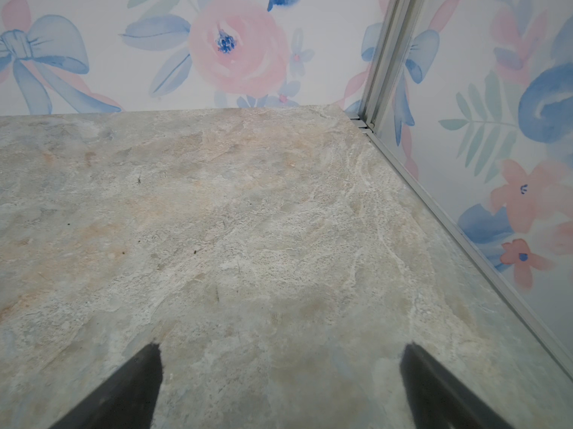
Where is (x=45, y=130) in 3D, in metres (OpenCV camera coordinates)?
(-0.312, -0.103, 0.325)

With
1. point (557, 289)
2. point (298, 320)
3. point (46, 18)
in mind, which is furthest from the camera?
point (46, 18)

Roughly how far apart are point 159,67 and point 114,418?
40.7 centimetres

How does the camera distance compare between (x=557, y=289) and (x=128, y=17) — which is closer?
(x=557, y=289)

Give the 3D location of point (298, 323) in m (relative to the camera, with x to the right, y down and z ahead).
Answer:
(0.008, 0.077, 0.192)

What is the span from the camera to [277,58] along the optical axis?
390 millimetres

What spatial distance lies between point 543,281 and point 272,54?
42.4 cm

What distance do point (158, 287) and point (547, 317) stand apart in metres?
0.372

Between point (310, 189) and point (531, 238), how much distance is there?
23.3 cm

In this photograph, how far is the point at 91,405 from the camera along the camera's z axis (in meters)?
0.066

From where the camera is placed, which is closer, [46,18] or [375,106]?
[46,18]

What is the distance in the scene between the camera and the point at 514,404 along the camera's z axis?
0.558 ft

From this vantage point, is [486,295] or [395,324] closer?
[395,324]

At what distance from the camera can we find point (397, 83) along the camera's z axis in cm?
42.0

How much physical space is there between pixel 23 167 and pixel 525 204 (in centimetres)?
53.8

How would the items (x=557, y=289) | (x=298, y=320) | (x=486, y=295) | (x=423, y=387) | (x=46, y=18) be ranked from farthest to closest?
(x=46, y=18) > (x=557, y=289) > (x=486, y=295) > (x=298, y=320) > (x=423, y=387)

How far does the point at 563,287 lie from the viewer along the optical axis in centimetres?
24.4

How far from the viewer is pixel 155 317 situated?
0.605ft

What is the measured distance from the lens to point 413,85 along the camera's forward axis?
1.280ft

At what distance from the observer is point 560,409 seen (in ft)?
0.562

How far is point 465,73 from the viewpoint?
309mm

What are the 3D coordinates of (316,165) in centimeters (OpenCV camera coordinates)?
(3.8, -5.9, 32.6)

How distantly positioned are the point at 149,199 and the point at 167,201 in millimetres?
19
